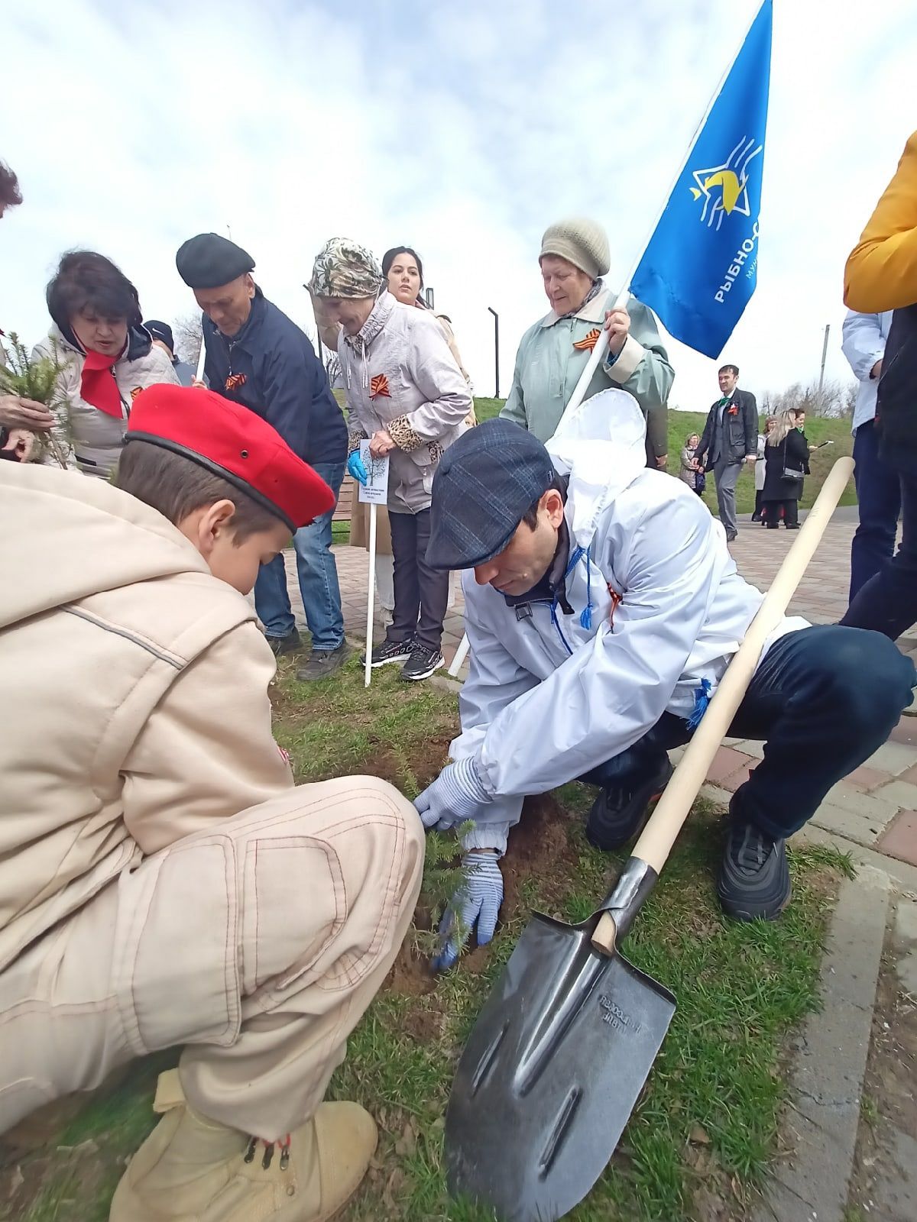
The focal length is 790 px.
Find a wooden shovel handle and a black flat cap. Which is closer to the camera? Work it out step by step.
Wooden shovel handle: pixel (731, 693), depth ≈ 126.9 cm
Black flat cap: pixel (484, 493), depth ≈ 114.6 cm
Compare the depths: 114.6 < 126.9
Closer to the camera: black flat cap
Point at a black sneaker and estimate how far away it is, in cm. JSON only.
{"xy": [753, 874], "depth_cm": 130.2}
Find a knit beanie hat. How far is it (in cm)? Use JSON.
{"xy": [345, 270], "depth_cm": 222.2}
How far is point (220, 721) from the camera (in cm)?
83.5
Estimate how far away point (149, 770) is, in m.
0.808
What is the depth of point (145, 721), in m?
0.787
